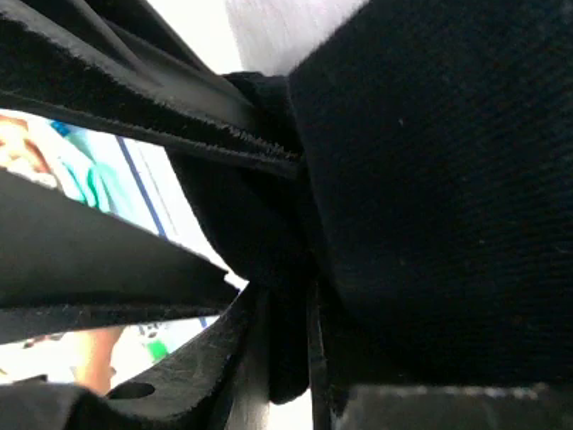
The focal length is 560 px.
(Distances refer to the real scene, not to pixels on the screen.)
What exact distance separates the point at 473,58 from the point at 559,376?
0.154 feet

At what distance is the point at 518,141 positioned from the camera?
69 millimetres

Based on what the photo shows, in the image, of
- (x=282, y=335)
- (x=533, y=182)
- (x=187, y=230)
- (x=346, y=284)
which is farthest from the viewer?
(x=187, y=230)

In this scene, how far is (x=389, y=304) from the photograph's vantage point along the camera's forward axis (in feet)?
0.35

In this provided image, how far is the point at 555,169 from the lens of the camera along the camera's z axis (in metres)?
0.07

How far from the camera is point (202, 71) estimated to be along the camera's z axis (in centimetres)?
11.6

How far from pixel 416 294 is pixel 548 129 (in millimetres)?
44

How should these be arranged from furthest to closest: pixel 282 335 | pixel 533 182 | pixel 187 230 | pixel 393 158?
pixel 187 230 → pixel 282 335 → pixel 393 158 → pixel 533 182

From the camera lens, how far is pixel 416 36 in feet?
0.26

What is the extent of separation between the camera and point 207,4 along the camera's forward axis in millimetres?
147

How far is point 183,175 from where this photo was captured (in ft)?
0.43

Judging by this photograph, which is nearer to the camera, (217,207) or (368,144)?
(368,144)

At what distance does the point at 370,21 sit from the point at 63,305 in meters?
0.07

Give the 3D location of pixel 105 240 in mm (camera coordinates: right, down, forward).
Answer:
(-41, 6, 127)

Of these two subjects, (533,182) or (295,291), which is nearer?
(533,182)

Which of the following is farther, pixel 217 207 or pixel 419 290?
pixel 217 207

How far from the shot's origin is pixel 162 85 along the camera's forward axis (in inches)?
3.80

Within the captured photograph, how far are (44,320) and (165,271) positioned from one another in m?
0.03

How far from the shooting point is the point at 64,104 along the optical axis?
0.09m

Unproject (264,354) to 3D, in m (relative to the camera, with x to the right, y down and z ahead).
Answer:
(-0.004, 0.025, 0.101)

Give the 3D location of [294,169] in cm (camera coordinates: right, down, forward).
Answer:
(0.2, -0.9, 11.3)

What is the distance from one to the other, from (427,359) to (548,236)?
42 millimetres
